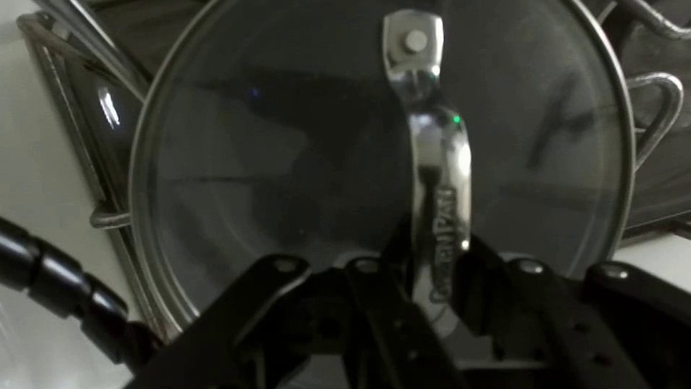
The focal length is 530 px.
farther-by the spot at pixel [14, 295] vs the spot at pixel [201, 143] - 131 mm
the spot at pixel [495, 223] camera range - 194 mm
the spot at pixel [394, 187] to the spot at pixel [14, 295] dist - 252 mm
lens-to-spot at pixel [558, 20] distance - 175 mm
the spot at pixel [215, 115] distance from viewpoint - 175 mm
